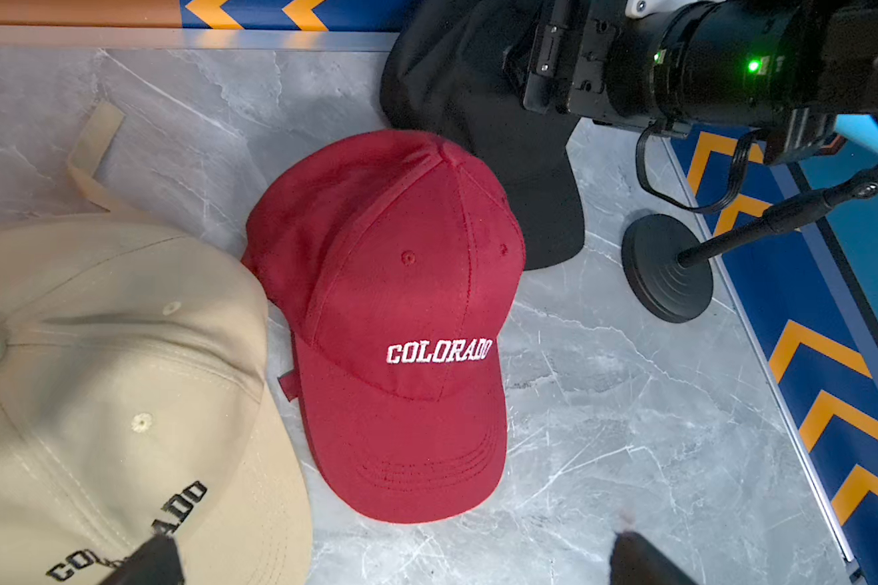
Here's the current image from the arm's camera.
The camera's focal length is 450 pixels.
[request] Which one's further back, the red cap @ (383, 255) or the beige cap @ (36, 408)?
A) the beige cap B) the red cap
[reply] B) the red cap
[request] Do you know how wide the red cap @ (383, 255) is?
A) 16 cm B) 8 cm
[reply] A) 16 cm
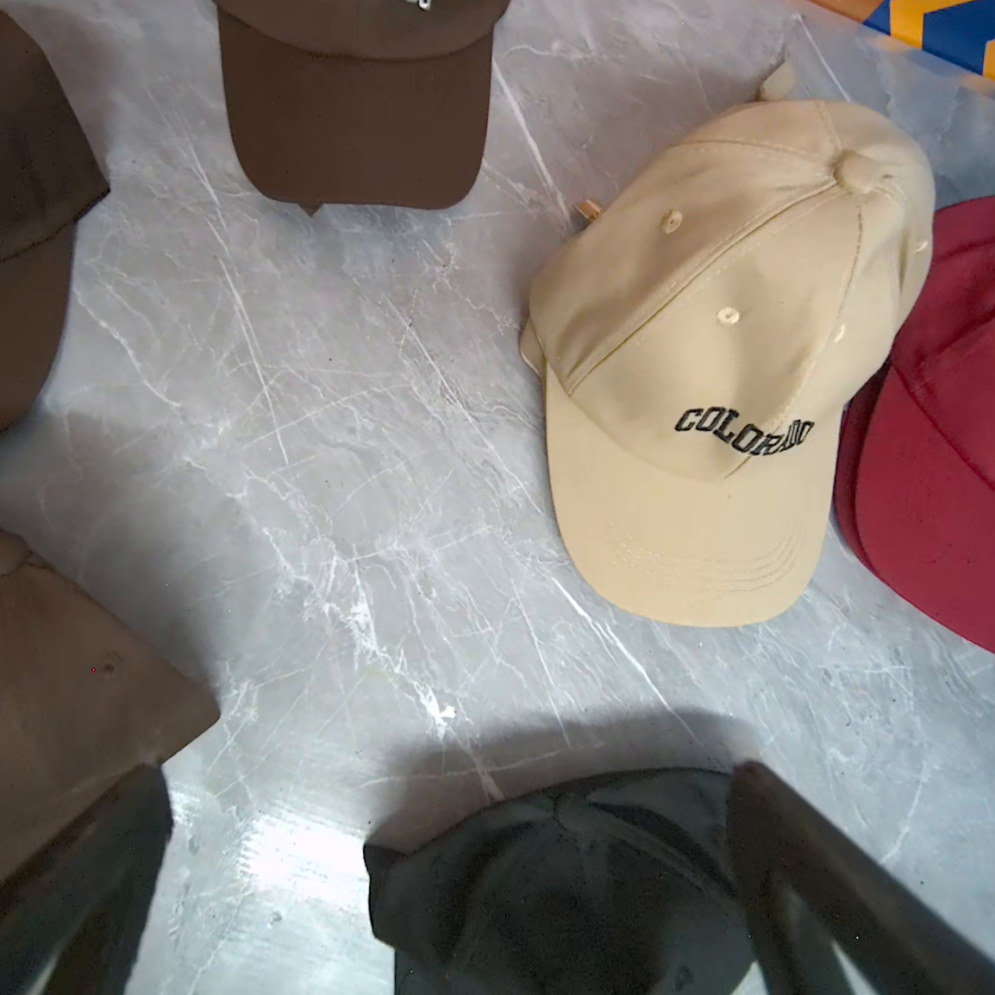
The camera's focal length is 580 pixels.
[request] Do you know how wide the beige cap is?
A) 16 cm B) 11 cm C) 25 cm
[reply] A) 16 cm
